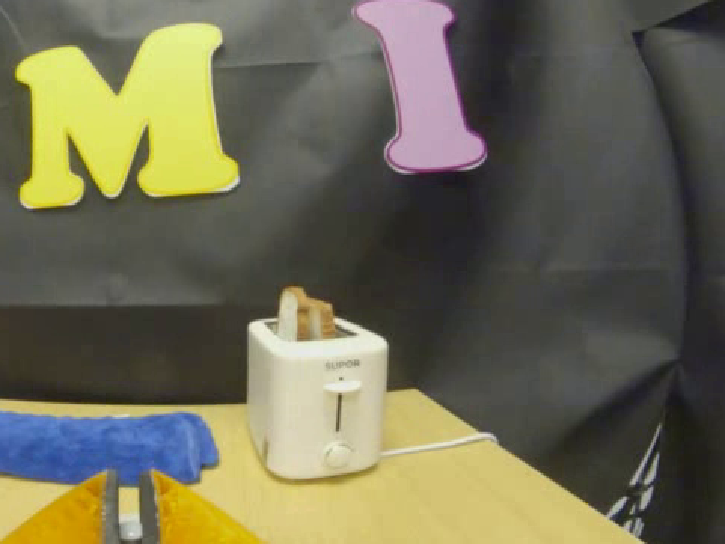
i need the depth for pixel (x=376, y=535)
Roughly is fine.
It's about 36 centimetres away.
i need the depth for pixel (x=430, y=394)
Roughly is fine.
It's about 72 centimetres away.
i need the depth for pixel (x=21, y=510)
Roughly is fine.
It's about 31 centimetres away.
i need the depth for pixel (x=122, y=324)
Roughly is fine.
It's about 62 centimetres away.
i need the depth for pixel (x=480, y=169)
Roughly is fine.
It's about 65 centimetres away.
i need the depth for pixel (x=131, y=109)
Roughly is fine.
It's about 62 centimetres away.
